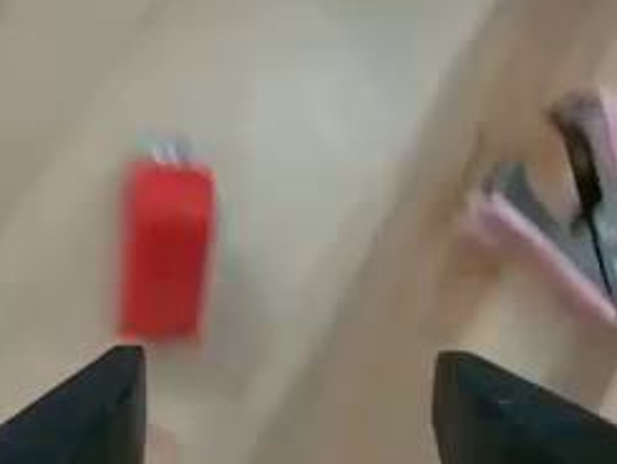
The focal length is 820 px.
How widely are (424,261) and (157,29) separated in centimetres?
8.7

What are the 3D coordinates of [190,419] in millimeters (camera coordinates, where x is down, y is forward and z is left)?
(44, 186, 28)

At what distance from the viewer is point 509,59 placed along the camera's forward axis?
22.5cm

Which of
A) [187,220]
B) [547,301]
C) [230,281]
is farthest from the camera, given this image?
[547,301]

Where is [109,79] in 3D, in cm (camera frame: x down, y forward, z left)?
(-3.5, 18.7, 4.7)

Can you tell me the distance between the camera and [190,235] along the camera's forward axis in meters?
0.170

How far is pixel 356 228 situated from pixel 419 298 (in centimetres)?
2.4

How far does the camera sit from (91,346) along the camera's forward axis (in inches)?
7.10

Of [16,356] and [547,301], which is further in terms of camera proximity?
[547,301]

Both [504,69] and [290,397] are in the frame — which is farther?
[504,69]

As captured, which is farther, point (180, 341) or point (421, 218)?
point (421, 218)

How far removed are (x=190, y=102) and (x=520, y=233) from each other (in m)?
0.083

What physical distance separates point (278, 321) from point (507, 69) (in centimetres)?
9.2

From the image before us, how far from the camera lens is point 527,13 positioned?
0.749ft

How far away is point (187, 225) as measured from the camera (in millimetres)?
169

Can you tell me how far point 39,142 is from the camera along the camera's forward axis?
181mm

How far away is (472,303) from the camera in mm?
215

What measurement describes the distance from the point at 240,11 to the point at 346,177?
4.8cm

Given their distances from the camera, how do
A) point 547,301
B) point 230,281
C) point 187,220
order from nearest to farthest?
1. point 187,220
2. point 230,281
3. point 547,301

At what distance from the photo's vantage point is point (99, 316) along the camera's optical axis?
0.596ft

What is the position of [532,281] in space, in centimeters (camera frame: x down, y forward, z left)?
(1.3, 22.1, -5.8)

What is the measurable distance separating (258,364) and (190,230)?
0.137ft

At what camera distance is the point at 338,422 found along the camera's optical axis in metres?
0.199
